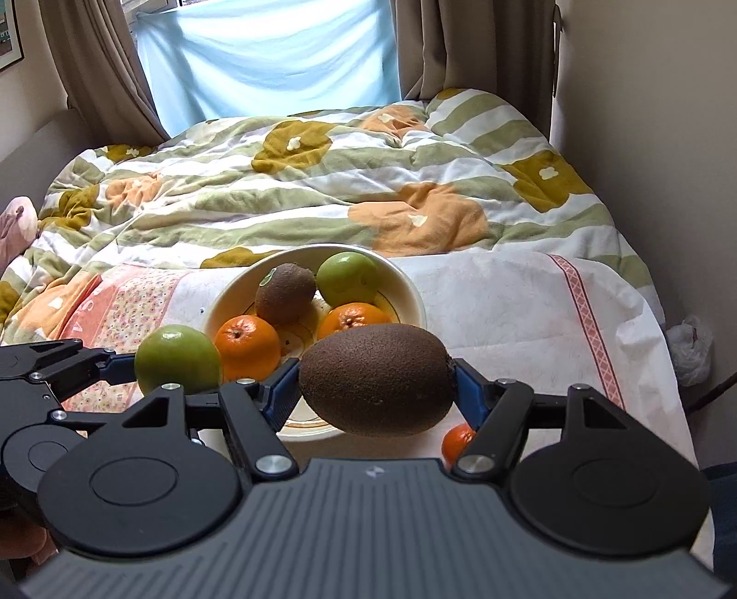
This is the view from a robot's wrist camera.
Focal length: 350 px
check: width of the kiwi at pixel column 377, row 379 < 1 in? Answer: Nope.
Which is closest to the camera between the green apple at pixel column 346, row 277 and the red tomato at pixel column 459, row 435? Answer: The red tomato.
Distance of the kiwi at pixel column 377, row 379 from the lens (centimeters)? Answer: ~11.0 cm.
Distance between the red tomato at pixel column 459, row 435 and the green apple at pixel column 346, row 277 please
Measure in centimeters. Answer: ~15.5 cm.
